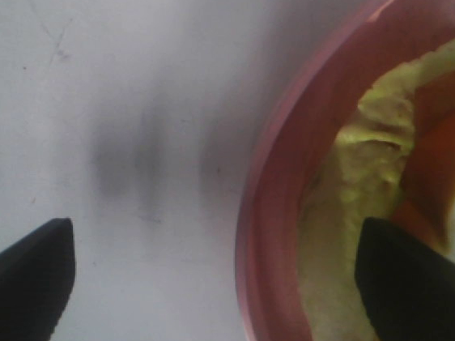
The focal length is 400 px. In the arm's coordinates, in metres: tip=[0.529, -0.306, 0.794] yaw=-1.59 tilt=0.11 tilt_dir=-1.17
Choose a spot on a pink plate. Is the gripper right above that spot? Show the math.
Pink plate: at (283, 174)
Spot straight below the gripper: (206, 190)
Error right in the picture ≈ 0.027 m
Error up in the picture ≈ 0.012 m
Picture right, in the arm's axes = (cos(yaw), sin(yaw)) = (cos(-1.59), sin(-1.59)) = (-0.019, -1.000)
Picture up, in the arm's axes = (-sin(yaw), cos(yaw)) = (1.000, -0.019)
Move = error right * picture right + error up * picture up = 0.027 * (-0.019, -1.000) + 0.012 * (1.000, -0.019) = (0.011, -0.027) m
New position = tip + move = (0.529, -0.306) + (0.011, -0.027) = (0.540, -0.333) m
Length of the move = sqrt(0.011^2 + (-0.027)^2) = 0.029 m
Lined up (within 0.02 m)? 0.029 >= 0.02, so no
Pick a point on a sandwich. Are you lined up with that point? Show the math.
Sandwich: at (363, 165)
Spot straight below the gripper: (206, 190)
Error right in the picture ≈ 0.051 m
Error up in the picture ≈ 0.018 m
Picture right, in the arm's axes = (cos(yaw), sin(yaw)) = (cos(-1.59), sin(-1.59)) = (-0.019, -1.000)
Picture up, in the arm's axes = (-sin(yaw), cos(yaw)) = (1.000, -0.019)
Move = error right * picture right + error up * picture up = 0.051 * (-0.019, -1.000) + 0.018 * (1.000, -0.019) = (0.017, -0.051) m
New position = tip + move = (0.529, -0.306) + (0.017, -0.051) = (0.546, -0.357) m
Length of the move = sqrt(0.017^2 + (-0.051)^2) = 0.054 m
Lined up (within 0.02 m)? 0.054 >= 0.02, so no
